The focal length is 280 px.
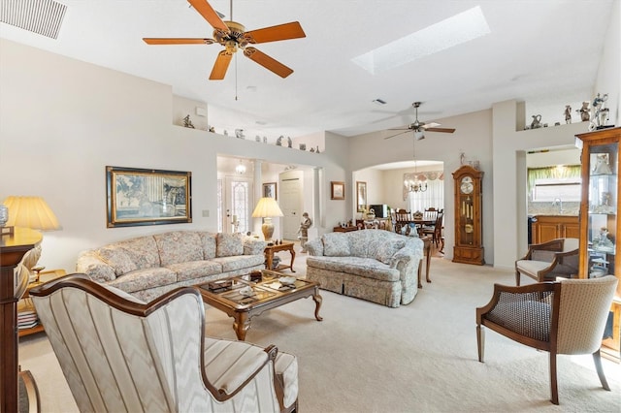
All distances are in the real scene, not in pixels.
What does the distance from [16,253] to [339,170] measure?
7.03 m

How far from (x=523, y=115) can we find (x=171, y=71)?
6.12 meters

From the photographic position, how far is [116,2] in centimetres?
252

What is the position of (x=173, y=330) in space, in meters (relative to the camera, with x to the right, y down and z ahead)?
(-0.44, 0.39, 0.88)

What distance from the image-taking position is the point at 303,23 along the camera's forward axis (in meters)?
2.84

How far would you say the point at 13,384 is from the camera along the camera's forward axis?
937 mm

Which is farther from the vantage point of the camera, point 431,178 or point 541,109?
point 431,178

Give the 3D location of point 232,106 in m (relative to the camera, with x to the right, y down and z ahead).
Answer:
(-1.46, -1.88, 5.19)

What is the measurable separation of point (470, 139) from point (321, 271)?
4320 mm

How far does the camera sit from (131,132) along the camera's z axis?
3.98 meters

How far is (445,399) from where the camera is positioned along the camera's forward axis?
6.11ft

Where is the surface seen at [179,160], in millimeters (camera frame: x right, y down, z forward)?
(-2115, -741, 4473)

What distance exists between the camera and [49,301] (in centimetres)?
101

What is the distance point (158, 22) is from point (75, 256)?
2987 millimetres

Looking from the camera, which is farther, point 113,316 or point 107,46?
point 107,46

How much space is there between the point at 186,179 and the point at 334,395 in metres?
3.85

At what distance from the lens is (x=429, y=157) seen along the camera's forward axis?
250 inches

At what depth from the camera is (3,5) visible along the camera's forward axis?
2523 mm

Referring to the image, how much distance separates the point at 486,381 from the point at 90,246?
4.53m

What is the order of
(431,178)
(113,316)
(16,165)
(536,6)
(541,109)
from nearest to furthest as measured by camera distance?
1. (113,316)
2. (536,6)
3. (16,165)
4. (541,109)
5. (431,178)

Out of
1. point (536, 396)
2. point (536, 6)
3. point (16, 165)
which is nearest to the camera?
point (536, 396)

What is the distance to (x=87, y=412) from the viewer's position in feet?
4.07

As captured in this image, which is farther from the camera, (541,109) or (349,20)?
(541,109)
